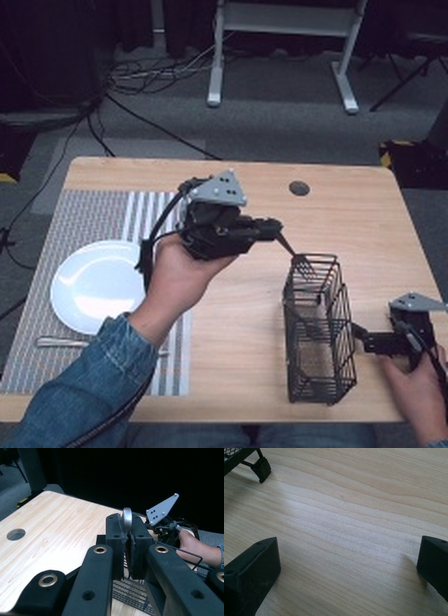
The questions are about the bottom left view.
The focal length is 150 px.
The straight-line distance between the thin silver metal utensil at x=127, y=517 and the spot at pixel x=152, y=552 is 2.9 centimetres.
From the camera's viewpoint, the closer of the spot at pixel x=131, y=602 and the spot at pixel x=116, y=570 is the spot at pixel x=116, y=570.
The depth of the thin silver metal utensil at x=127, y=517 is 9.4 centimetres.
Measured from the camera, the spot at pixel x=61, y=529 is 47.7 centimetres away.
Depth-wise, the spot at pixel x=29, y=491 exceeds the spot at pixel x=152, y=552 by 171.6 centimetres.
